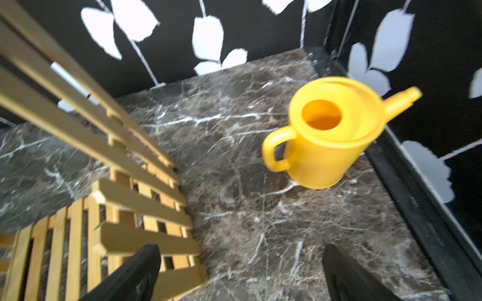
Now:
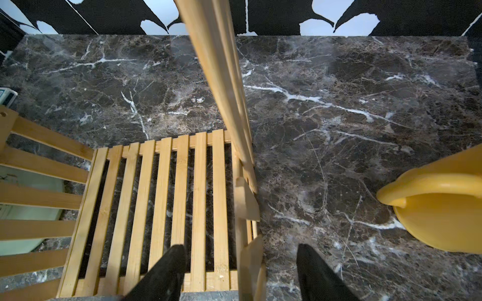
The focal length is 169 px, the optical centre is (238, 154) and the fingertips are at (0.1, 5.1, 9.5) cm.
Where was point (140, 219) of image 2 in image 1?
[74, 280]
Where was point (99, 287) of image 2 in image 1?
out of view
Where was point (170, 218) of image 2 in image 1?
[105, 267]
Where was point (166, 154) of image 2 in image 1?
[95, 207]
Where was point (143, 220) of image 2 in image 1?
[78, 281]
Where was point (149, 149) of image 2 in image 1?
[77, 209]
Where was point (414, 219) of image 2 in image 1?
[298, 173]
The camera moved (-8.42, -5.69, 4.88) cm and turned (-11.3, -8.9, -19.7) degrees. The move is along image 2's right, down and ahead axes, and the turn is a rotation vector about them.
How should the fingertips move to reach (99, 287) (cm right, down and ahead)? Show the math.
Same point in image 1: out of view, so can't triangulate
Depth by eye: about 23.3 cm
Right of the camera: about -19.3 cm
Down from the camera: about 17.2 cm
Offset = (right, down, depth) - fingertips = (-19.3, 17.2, 23.3) - (0.1, 5.1, 9.5) = (-19.4, 12.1, 13.8) cm
Is that point where the fingertips would close? no
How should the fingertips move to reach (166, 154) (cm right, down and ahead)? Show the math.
Same point in image 1: (95, 207)
Lens distortion: small
Without the rotation = (95, 207) rotated by (11.3, 8.9, 19.7) degrees = (134, 129)
Shift in x = 134 - 166 = -32 px
Pixels from centre = 134 - 238 = -104 px
Depth = (focal length * move right - pixels from centre * move ahead) / shift = (169 * (-8.42) - (-104) * 4.88) / (-32) = (-1422.98 - (-507.52)) / (-32) = -915.46 / (-32) = 28.6 cm
Right of the camera = (x - centre x) * depth / focal length = (166 - 238) * 28.6 / 169 = -12.2 cm
Down from the camera = (y - centre y) * depth / focal length = (154 - 154) * 28.6 / 169 = 0.0 cm
Offset = (right, down, depth) - fingertips = (-12.2, 0.0, 28.6) - (0.1, 5.1, 9.5) = (-12.3, -5.1, 19.1) cm
Is that point where the fingertips would close? no
